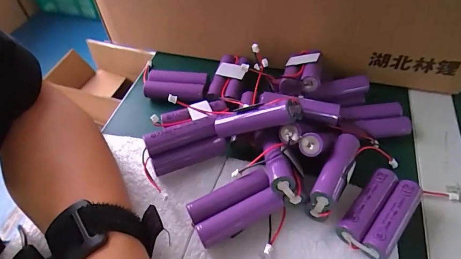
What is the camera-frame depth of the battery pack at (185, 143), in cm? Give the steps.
Edge pixels: (152, 164), (225, 139)
Real size across the view ≈ 6.8 cm
Size in the image = √((225 − 152)² + (164 − 139)²) = 77 px
Focal length ≈ 320 px
Distance = focal length × real size / size in the image = 320 × 6.8 / 77 = 28.3 cm
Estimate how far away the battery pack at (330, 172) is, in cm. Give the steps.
Edge pixels: (354, 135), (312, 218)
Real size across the view ≈ 7.1 cm
Size in the image = √((354 − 312)² + (218 − 135)²) = 93 px
Distance = focal length × real size / size in the image = 320 × 7.1 / 93 = 24.4 cm
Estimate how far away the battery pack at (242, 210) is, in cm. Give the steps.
Edge pixels: (199, 237), (281, 195)
Real size across the view ≈ 6.9 cm
Size in the image = √((281 − 199)² + (237 − 195)²) = 92 px
Distance = focal length × real size / size in the image = 320 × 6.9 / 92 = 24.0 cm
